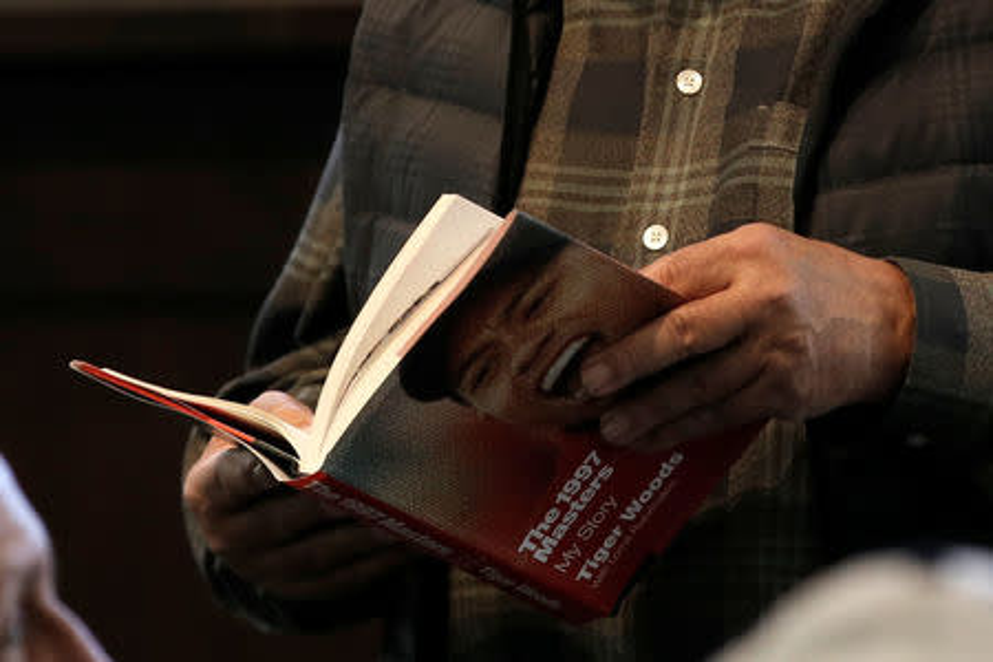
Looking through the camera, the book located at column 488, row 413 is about 152.9 cm away.
